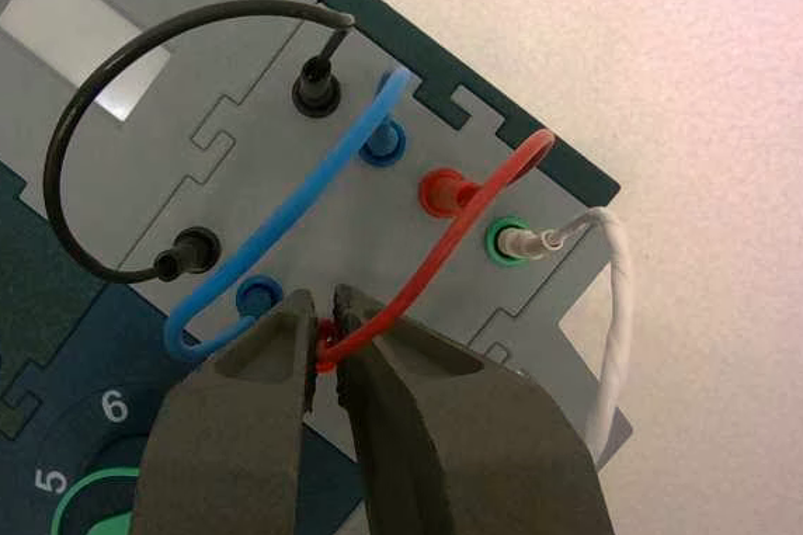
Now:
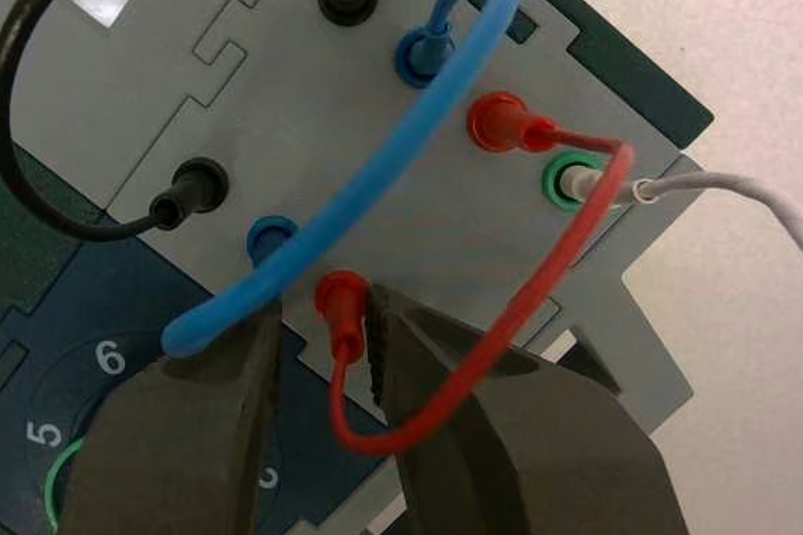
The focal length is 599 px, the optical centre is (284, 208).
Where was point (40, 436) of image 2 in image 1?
[47, 483]
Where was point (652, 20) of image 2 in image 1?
[586, 112]
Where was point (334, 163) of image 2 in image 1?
[309, 230]
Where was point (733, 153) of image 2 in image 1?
[671, 225]
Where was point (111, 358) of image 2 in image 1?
[115, 407]
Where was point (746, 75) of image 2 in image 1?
[672, 156]
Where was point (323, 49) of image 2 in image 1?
[298, 136]
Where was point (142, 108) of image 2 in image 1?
[148, 186]
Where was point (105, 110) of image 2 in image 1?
[118, 188]
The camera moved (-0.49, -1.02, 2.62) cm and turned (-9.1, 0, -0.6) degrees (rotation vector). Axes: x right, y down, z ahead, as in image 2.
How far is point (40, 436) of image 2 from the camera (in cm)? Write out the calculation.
In image 1: (47, 483)
Lens distortion: small
Without the rotation = (47, 483) rotated by (9.1, 0, 0.6) degrees = (58, 372)
Disparity in y = 372 - 436 = -64 px
Pixels from centre = 372 - 208 = 164 px
Depth = (focal length × move down - pixels from centre × move ahead) / disparity = (599 × (-1.02) - 164 × 2.62) / (-64) = (-610.98 - 429.68) / (-64) = -1040.66 / (-64) = 16.3 cm
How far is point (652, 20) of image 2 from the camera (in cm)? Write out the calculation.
In image 1: (586, 112)
Lens distortion: small
Without the rotation = (586, 112) rotated by (9.1, 0, 0.6) degrees = (599, 14)
Disparity in x = 599 - 652 = -53 px
Pixels from centre = 599 - 284 = 315 px
Depth = (focal length × move right - pixels from centre × move ahead) / disparity = (599 × (-0.49) - 315 × 2.62) / (-53) = (-293.51 - 825.3) / (-53) = -1118.81 / (-53) = 21.1 cm
